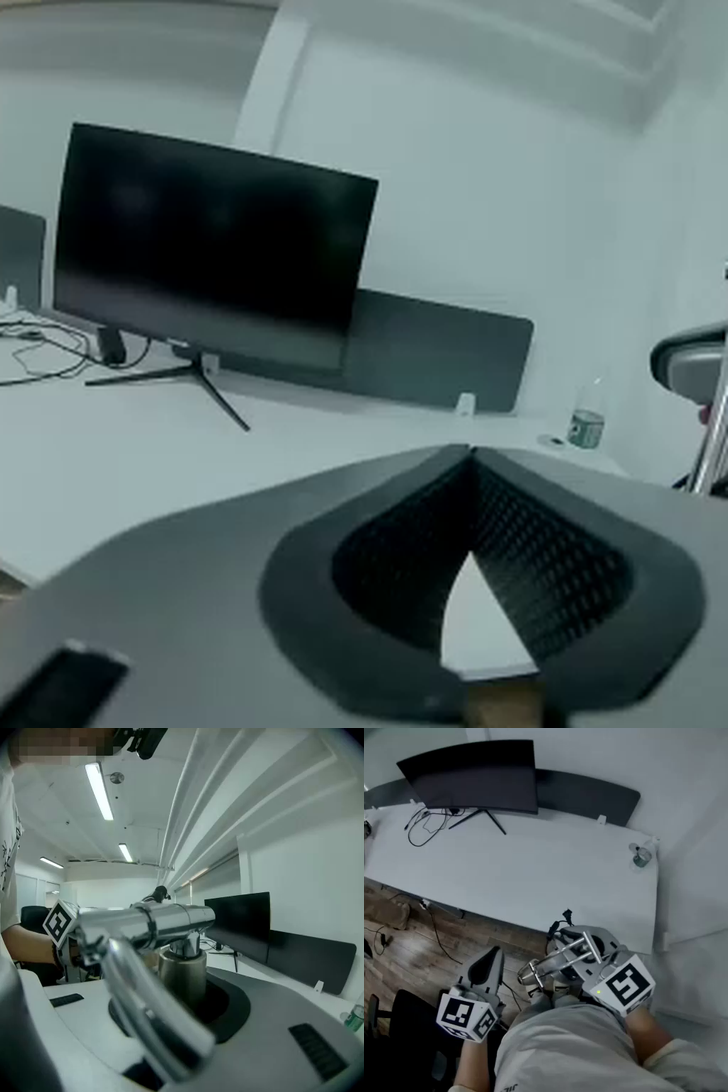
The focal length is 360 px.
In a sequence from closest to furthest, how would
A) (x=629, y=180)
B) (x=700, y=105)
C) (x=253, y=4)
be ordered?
(x=700, y=105) → (x=629, y=180) → (x=253, y=4)

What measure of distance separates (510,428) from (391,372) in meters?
0.30

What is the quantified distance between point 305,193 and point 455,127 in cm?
41.4

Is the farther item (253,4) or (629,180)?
(253,4)

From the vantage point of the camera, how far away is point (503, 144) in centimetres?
70.4

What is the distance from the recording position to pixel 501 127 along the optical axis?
0.69 m

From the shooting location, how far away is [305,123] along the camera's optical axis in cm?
74.3

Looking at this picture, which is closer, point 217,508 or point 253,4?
point 217,508

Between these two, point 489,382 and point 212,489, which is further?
point 489,382

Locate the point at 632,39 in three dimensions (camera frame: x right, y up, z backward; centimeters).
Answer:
(67.6, 85.7, -55.0)

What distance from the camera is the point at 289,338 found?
2.240ft

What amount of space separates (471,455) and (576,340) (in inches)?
35.01

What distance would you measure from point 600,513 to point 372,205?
23.50 inches

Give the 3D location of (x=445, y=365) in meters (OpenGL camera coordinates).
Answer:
(0.178, -0.006, -0.810)

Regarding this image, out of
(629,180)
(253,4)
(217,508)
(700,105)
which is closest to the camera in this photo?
(217,508)

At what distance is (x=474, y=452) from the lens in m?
0.10

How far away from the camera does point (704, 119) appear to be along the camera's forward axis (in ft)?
1.45

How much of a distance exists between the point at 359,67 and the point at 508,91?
1.192 feet

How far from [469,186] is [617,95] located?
1.620 ft

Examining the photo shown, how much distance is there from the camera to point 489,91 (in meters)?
0.67

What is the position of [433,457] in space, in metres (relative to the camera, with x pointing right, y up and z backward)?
(0.019, -0.027, -0.106)

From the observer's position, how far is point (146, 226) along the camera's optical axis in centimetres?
62.2

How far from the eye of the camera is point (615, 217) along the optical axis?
72.1 centimetres
